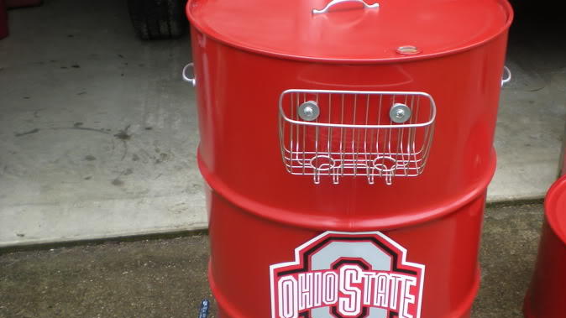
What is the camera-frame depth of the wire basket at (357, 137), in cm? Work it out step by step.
Edge pixels: (278, 135), (432, 137)
Actual size parallel to the image plane ≈ 23.1 cm
Size in the image = √((432 - 278)² + (137 - 135)²) = 154 px
Focal length ≈ 740 px
Depth = focal length × actual size / size in the image = 740 × 23.1 / 154 = 111.0 cm
